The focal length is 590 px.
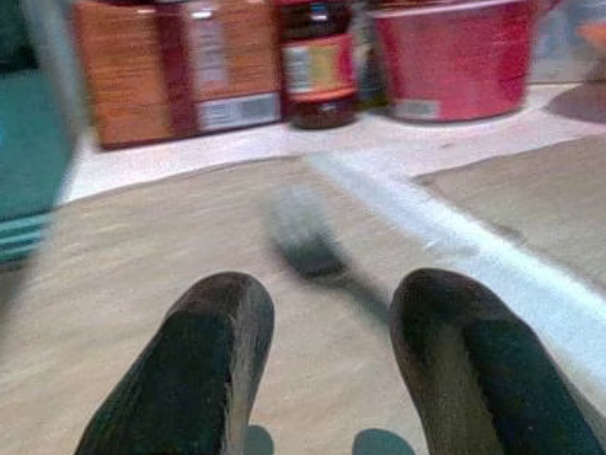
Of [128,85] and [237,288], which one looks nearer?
[237,288]

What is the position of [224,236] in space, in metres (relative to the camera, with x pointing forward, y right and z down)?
(0.293, -0.039, 0.004)

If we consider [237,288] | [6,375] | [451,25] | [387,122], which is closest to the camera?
[237,288]

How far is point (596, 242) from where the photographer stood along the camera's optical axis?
241mm

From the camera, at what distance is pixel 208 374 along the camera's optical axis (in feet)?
0.22

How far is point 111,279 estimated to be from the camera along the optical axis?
263mm

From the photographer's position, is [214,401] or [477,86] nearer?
[214,401]

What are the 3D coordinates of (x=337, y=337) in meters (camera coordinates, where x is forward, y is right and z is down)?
(0.200, 0.012, 0.038)

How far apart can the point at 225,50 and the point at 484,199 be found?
0.27m

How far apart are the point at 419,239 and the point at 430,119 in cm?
20.5

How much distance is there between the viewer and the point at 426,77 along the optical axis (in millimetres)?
431

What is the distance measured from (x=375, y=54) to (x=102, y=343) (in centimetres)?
35.9

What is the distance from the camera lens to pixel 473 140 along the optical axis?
0.40m

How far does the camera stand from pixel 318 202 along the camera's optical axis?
1.057 feet

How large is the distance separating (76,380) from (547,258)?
181 millimetres

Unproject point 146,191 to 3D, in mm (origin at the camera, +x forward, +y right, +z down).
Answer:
(379, -101, -23)

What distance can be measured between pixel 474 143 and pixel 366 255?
0.17 m

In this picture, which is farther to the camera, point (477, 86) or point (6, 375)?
point (477, 86)

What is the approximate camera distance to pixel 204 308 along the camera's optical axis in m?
0.08

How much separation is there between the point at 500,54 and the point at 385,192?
167 mm

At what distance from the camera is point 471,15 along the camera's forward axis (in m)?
0.40

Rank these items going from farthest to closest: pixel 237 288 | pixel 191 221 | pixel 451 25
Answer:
pixel 451 25 > pixel 191 221 > pixel 237 288

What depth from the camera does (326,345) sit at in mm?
197
